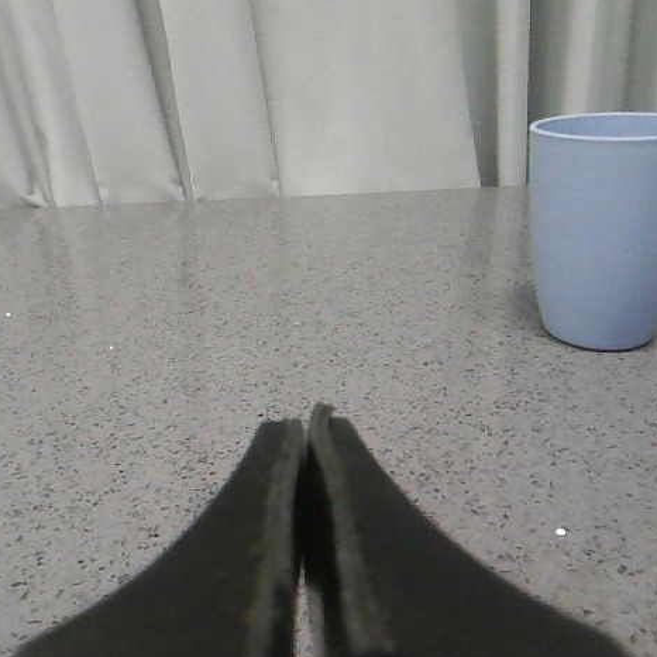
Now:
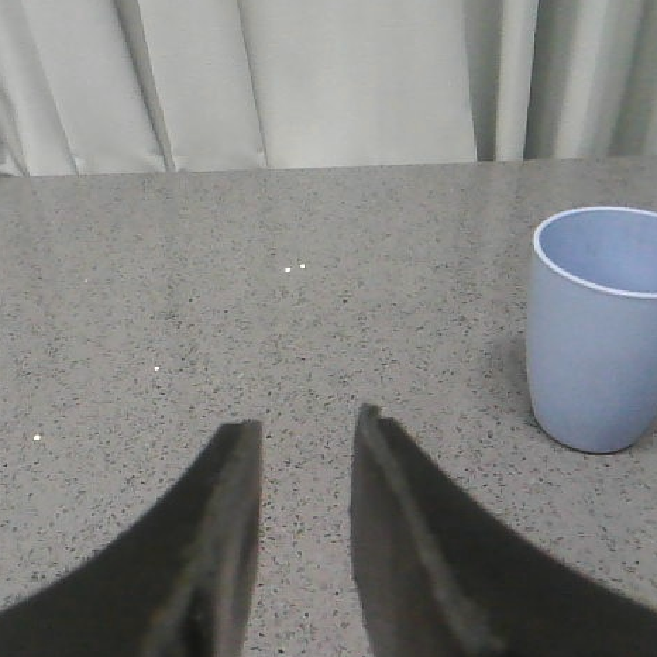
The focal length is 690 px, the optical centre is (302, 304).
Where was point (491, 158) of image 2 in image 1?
[494, 183]
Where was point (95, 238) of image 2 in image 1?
[114, 240]
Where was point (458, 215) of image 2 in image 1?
[464, 216]
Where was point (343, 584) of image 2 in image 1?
hidden
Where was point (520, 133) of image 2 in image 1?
[520, 160]
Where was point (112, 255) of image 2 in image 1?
[130, 249]
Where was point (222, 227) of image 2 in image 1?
[236, 230]
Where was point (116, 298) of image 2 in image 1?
[132, 273]
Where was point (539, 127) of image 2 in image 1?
hidden
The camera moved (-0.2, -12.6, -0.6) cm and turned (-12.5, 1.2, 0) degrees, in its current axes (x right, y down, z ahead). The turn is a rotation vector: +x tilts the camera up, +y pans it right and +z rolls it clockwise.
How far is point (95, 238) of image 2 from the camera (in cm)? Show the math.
Same point in image 1: (114, 240)
Lens distortion: small
Corrected for the turn = (114, 240) rotated by (12.5, -1.2, 0) degrees = (89, 82)
Disparity in y = 82 - 238 = -156 px
Pixels from centre = 82 - 304 = -222 px
Depth = (focal length · move down - pixels from centre · move ahead) / disparity = (690 · (-12.6) - (-222) · (-0.6)) / (-156) = (-8694 - 133.2) / (-156) = -8827.2 / (-156) = 56.6 cm
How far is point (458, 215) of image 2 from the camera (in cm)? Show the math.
Same point in image 1: (464, 216)
Lens distortion: small
Corrected for the turn = (464, 216) rotated by (12.5, -1.2, 0) degrees = (457, 57)
Disparity in y = 57 - 215 = -158 px
Pixels from centre = 57 - 304 = -247 px
Depth = (focal length · move down - pixels from centre · move ahead) / disparity = (690 · (-12.6) - (-247) · (-0.6)) / (-158) = (-8694 - 148.2) / (-158) = -8842.2 / (-158) = 56.0 cm
